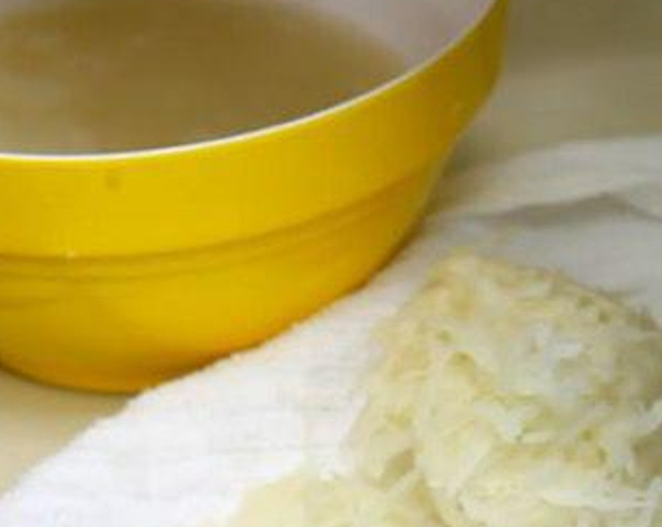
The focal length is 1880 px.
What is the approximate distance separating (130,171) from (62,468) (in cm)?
9

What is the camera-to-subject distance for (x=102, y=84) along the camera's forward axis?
26.0 inches

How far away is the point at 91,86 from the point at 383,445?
200mm

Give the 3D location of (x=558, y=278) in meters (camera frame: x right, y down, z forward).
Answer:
(0.07, 0.00, 0.56)

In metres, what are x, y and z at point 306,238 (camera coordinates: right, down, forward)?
(-0.01, -0.01, 0.56)

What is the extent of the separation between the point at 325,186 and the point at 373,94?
0.10 feet

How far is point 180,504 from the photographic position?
0.52m

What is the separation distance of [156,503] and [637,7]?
371 millimetres

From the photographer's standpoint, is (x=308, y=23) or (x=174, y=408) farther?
(x=308, y=23)

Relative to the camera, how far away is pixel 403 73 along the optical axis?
2.12 feet

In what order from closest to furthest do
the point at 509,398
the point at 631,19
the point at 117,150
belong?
the point at 509,398 → the point at 117,150 → the point at 631,19

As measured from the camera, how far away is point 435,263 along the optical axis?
61 cm

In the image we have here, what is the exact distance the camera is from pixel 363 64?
67 cm

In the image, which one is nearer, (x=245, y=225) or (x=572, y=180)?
(x=245, y=225)

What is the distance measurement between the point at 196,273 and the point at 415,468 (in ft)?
0.29

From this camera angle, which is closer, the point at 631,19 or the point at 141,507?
the point at 141,507

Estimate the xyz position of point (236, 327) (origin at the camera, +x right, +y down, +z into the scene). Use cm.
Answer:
(-3, 2, 58)

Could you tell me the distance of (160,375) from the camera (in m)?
0.59

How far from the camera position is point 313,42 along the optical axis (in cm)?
68

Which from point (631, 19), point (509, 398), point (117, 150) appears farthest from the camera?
point (631, 19)

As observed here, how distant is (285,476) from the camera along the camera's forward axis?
53cm

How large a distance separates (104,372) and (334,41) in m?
0.17

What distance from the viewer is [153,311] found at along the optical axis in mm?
557
